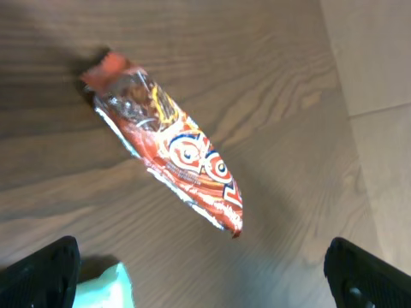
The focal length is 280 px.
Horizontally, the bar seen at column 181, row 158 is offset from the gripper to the left.
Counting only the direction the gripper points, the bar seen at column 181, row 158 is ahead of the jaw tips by 10.7 cm.
